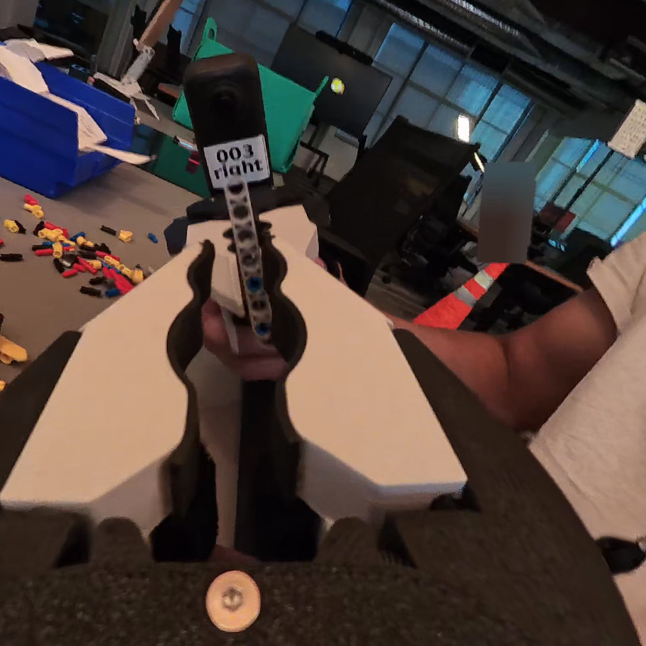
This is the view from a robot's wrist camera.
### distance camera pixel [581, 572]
Its depth is about 7 centimeters.

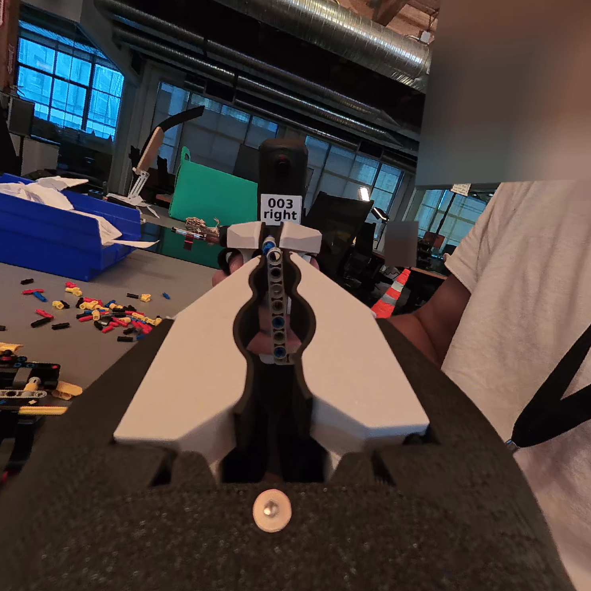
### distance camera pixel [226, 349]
Its depth is about 8 centimeters.

